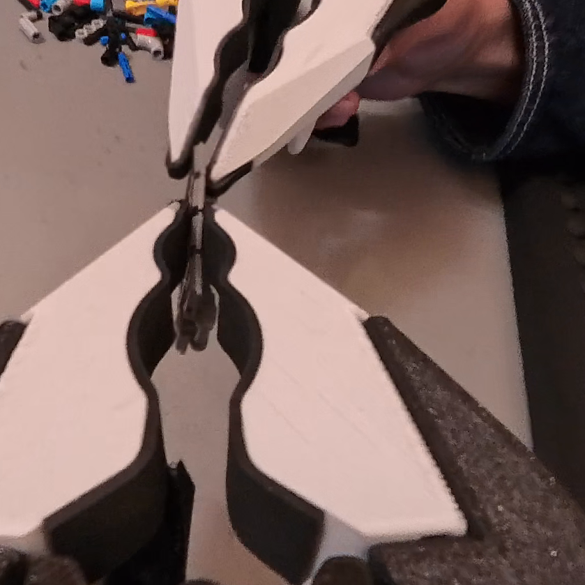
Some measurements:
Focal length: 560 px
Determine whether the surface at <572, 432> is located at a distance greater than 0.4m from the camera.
no

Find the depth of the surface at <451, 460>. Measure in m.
0.077

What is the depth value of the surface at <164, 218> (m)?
0.120

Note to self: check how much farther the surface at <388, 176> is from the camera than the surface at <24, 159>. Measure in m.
0.080

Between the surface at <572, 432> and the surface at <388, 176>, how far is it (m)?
0.158

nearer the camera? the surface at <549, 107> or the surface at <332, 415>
surface at <332, 415>

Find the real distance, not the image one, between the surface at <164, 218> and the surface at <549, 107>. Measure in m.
0.258

